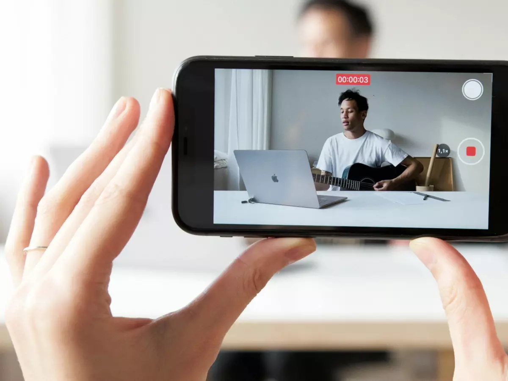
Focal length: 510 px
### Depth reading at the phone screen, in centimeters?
20.7 centimetres

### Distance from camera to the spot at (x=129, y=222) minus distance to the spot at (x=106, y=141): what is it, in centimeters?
-4.6 centimetres

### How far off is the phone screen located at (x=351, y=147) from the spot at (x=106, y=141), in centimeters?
10.5 centimetres

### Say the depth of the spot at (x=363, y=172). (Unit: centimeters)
20.9 centimetres

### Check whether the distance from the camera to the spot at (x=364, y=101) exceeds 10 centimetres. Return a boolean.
true

